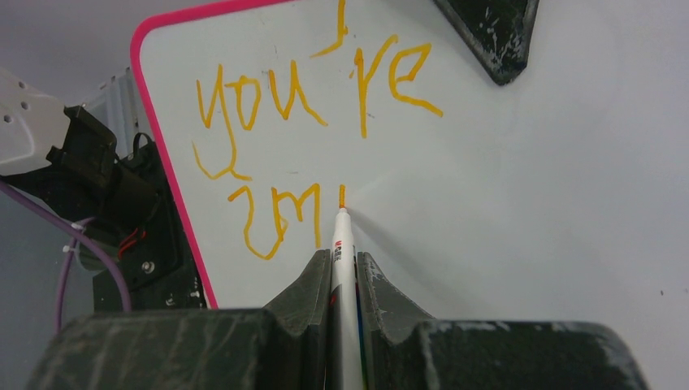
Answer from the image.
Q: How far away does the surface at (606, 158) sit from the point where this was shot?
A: 5.6 inches
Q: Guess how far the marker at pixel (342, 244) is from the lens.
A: 5.7 inches
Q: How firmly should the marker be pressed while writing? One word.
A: Lightly
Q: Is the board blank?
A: No, there is handwriting on it.
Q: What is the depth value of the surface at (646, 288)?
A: 6.1 inches
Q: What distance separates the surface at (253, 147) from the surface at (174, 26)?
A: 2.7 inches
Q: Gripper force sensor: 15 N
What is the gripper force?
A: 15 N
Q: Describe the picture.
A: A dark gripper holds a white marker against a pink-edged whiteboard, where yellow-orange handwriting is partly done, with parts of a robot and a purple cable at the left.
